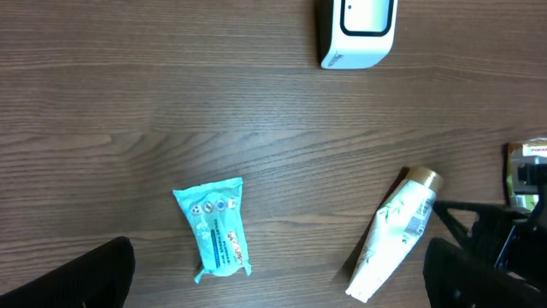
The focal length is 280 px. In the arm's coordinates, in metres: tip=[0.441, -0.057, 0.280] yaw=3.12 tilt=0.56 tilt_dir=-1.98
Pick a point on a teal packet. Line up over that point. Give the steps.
Teal packet: pixel (209, 201)
Going straight down, the gripper lands at: (226, 192)
Gap right in the image ≈ -0.021 m
Gap up in the image ≈ -0.010 m
Image right, in the arm's axes = (cos(yaw), sin(yaw)) = (cos(3.12), sin(3.12)) = (-1.000, 0.022)
Image up, in the arm's axes = (-sin(yaw), cos(yaw)) = (-0.022, -1.000)
Move = gap right × image right + gap up × image up = -0.021 × (-1.000, 0.022) + (-0.010) × (-0.022, -1.000) = (0.021, 0.010) m
New position = tip + move = (0.441, -0.057) + (0.021, 0.010) = (0.462, -0.047) m
Length of the move = √(0.021² + 0.010²) = 0.023 m
Lined up before the move (within 0.02 m)? 0.023 ≥ 0.02, so no
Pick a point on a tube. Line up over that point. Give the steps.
Tube: pixel (402, 217)
Going straight down, the gripper lands at: (226, 192)
Gap right in the image ≈ 0.243 m
Gap up in the image ≈ -0.036 m
Image right, in the arm's axes = (cos(yaw), sin(yaw)) = (cos(3.12), sin(3.12)) = (-1.000, 0.022)
Image up, in the arm's axes = (-sin(yaw), cos(yaw)) = (-0.022, -1.000)
Move = gap right × image right + gap up × image up = 0.243 × (-1.000, 0.022) + (-0.036) × (-0.022, -1.000) = (-0.242, 0.041) m
New position = tip + move = (0.441, -0.057) + (-0.242, 0.041) = (0.199, -0.016) m
Length of the move = √((-0.242)² + 0.041²) = 0.245 m
Lined up before the move (within 0.02 m)? 0.245 ≥ 0.02, so no
